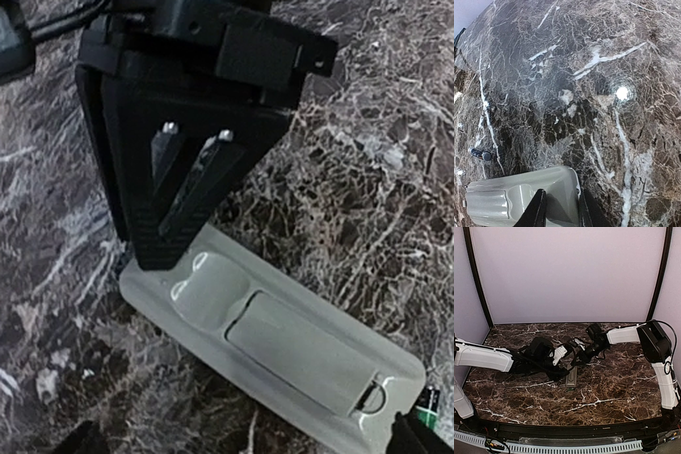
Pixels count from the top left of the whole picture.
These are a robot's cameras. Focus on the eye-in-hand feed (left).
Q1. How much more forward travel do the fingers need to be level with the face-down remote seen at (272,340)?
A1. approx. 67 mm

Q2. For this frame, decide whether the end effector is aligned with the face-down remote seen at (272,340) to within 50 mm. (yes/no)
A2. yes

